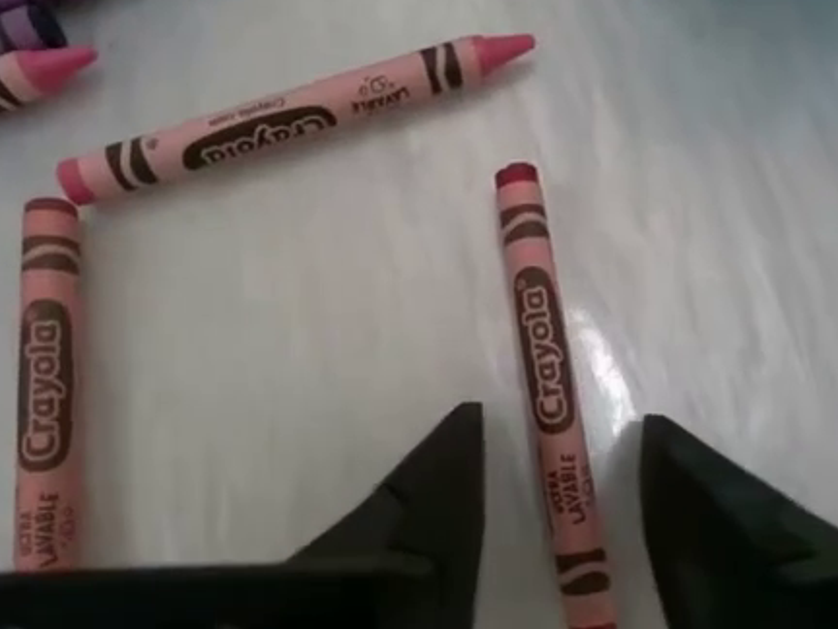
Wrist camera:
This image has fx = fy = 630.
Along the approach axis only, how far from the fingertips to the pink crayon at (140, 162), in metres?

0.017 metres

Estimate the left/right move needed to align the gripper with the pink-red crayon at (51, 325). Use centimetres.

Left 8.7 centimetres

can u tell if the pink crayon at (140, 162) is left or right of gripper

Left

